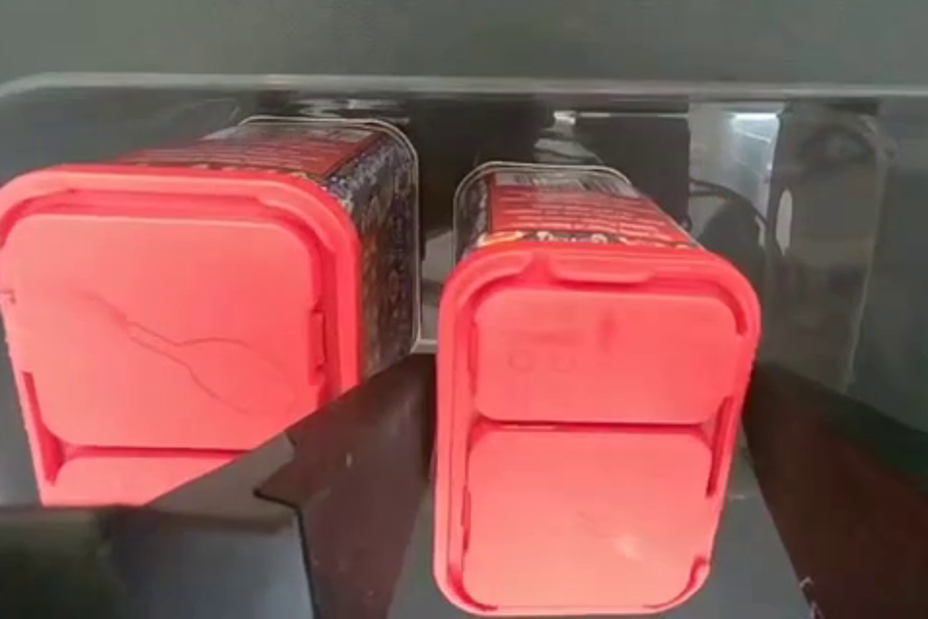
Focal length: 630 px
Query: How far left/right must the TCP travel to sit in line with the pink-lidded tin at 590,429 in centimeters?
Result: My estimate is 0.3 centimetres to the left.
